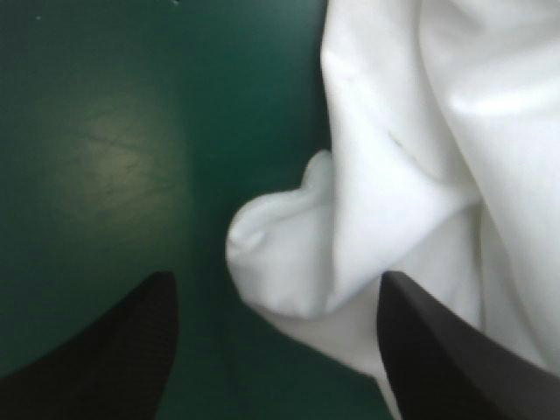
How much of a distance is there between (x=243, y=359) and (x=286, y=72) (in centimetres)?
10.8

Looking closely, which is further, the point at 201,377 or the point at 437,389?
the point at 201,377

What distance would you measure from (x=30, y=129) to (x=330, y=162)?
9.8 cm

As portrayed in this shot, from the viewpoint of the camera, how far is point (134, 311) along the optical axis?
0.093 meters

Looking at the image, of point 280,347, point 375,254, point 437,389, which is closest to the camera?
point 437,389

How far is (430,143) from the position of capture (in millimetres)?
124

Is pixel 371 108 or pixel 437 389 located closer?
pixel 437 389

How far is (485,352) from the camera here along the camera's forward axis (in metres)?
0.078

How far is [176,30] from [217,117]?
0.029 m

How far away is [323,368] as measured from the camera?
168mm

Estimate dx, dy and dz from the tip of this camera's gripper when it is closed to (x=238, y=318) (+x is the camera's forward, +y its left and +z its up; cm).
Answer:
(4.1, 1.6, -1.7)

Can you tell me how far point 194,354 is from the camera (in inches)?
6.54

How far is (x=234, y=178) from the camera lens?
0.476 ft

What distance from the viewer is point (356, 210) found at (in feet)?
0.387

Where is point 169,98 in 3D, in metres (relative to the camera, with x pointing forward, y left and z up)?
(0.138, 0.034, 0.029)

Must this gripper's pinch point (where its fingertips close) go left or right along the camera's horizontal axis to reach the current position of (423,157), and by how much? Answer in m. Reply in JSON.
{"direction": "right", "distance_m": 0.040}

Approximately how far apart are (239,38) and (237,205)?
0.054m

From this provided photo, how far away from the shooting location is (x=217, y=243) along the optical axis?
15.2 centimetres

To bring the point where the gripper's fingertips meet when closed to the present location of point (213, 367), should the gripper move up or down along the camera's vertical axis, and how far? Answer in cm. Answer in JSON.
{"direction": "down", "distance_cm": 3.7}

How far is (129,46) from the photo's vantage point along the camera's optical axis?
0.134 metres

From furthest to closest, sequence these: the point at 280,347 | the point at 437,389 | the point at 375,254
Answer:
the point at 280,347
the point at 375,254
the point at 437,389

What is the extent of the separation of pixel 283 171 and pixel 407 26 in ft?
0.188

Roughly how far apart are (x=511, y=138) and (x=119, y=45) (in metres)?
0.114

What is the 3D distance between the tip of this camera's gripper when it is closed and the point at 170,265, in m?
0.053

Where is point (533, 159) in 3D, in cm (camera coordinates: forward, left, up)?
(10.8, -6.4, 0.7)

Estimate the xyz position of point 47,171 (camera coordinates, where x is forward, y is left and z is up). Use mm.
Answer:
(147, 77, 6)

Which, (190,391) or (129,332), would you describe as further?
(190,391)
